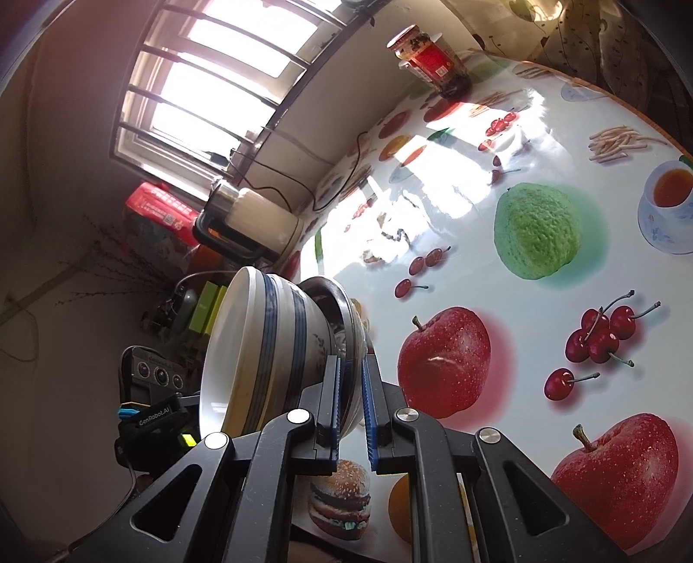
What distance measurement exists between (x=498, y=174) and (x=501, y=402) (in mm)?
195

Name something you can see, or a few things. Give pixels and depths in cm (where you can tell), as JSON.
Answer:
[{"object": "kettle", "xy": [256, 221], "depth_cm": 57.6}, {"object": "jar", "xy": [429, 59]}]

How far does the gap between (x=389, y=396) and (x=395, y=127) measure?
0.528 m

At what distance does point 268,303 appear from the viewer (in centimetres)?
11.5

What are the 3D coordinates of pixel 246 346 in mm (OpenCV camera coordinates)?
(-40, 21, 101)

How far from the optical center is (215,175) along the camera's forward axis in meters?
0.820

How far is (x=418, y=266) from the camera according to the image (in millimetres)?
247

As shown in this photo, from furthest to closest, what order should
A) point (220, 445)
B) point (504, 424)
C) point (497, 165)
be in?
point (497, 165) > point (504, 424) > point (220, 445)

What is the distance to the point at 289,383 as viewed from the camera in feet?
0.363

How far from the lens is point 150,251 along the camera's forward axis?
2.644 ft

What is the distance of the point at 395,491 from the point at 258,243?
22.27 inches

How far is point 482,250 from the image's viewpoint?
19.1 cm

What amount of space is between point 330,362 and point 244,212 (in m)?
0.545

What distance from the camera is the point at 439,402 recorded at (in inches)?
6.63

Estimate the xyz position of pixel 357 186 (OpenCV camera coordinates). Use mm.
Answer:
(21, -198, 461)

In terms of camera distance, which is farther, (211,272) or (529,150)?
(211,272)

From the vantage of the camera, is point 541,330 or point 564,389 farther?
point 541,330

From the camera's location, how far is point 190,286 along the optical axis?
72.0cm
